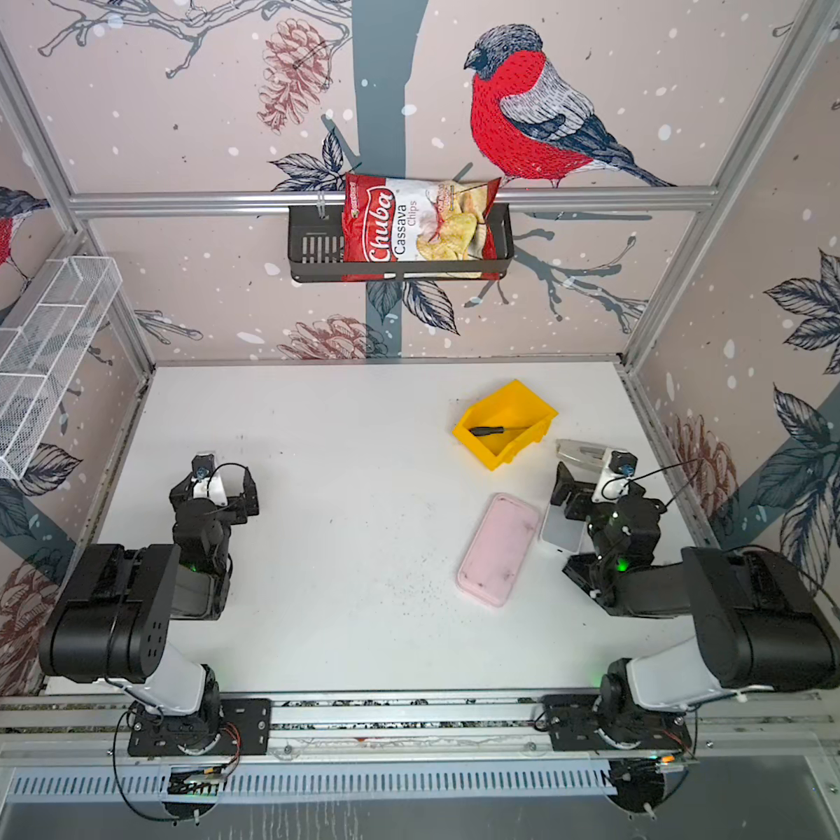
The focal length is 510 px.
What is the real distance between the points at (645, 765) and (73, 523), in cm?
103.6
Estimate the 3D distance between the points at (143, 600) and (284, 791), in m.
0.433
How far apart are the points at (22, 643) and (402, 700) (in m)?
0.628
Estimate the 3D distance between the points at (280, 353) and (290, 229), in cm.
39.6
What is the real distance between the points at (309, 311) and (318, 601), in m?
0.635
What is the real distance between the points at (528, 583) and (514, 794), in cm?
30.0
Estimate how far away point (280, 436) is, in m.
1.087
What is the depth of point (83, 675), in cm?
45.4
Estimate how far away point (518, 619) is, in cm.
85.8
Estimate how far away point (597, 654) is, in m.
0.814
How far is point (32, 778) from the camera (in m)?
0.716
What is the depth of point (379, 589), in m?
0.887
